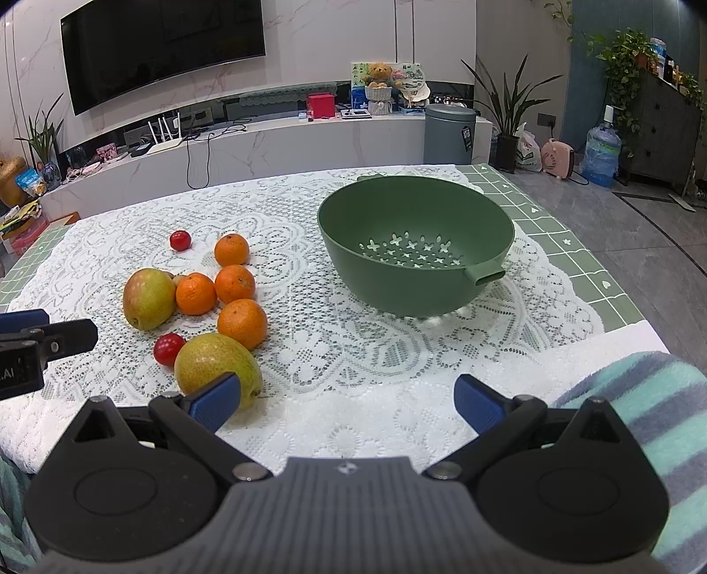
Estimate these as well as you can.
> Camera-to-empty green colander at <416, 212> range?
0.40 meters
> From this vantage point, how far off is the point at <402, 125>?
1.51 meters
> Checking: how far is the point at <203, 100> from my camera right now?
1.49 meters
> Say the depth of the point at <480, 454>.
0.06 meters
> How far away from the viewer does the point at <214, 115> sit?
1.58 meters
